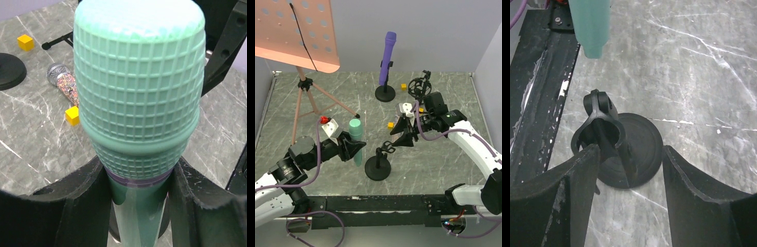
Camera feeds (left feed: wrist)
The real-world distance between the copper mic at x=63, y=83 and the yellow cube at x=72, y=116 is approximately 3.2 in.
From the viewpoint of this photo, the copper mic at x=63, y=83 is 19.1 in away.
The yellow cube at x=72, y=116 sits 17.8 in from the camera.
